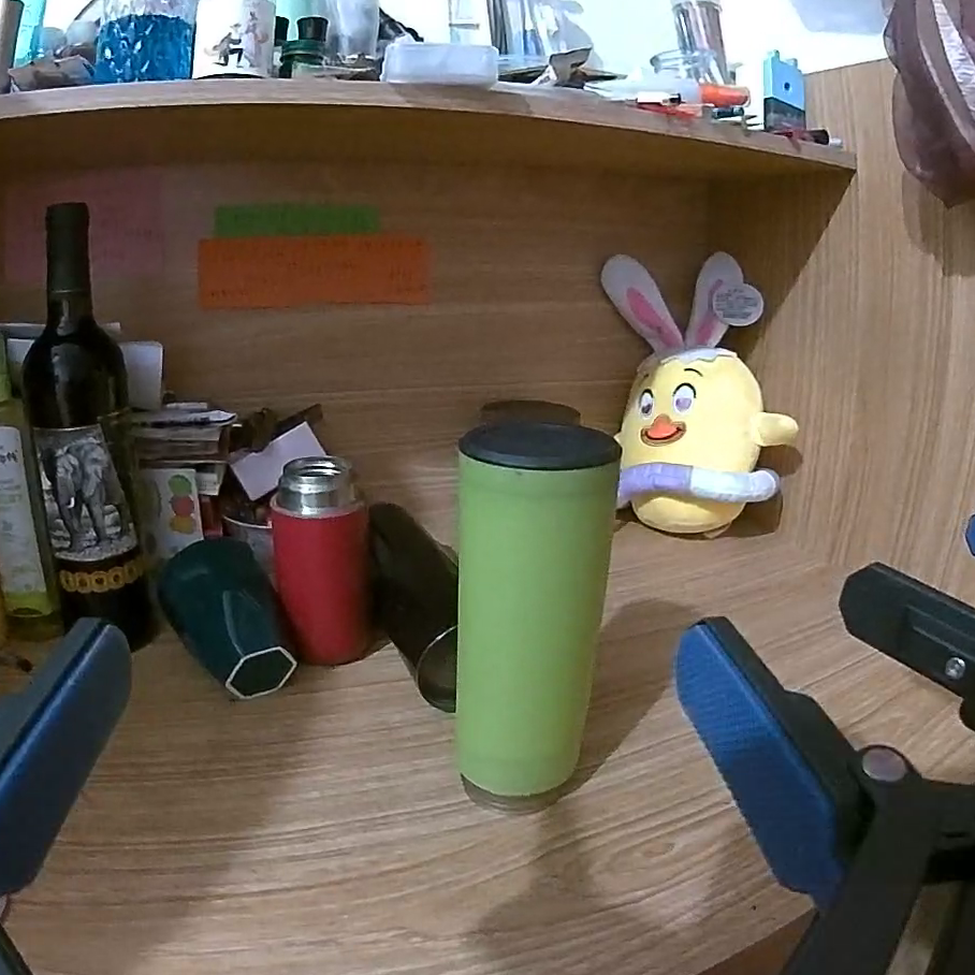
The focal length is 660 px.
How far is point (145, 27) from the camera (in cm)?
32.1
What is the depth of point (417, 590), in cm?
40.6
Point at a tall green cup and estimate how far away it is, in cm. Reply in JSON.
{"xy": [539, 485], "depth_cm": 23.4}
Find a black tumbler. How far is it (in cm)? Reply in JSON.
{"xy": [413, 568], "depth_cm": 43.0}
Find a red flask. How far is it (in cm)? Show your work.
Position in the image: (318, 520)
Edges: (275, 562), (366, 559)
Span in the image = √((366 - 275)² + (562 - 559)²) = 91 px
Real span ≈ 5.6 cm
Distance from the camera = focal length × real span / span in the image = 660 × 5.6 / 91 = 40.6 cm
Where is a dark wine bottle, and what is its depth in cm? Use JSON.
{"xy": [73, 369], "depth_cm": 36.6}
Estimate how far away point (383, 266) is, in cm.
58.6
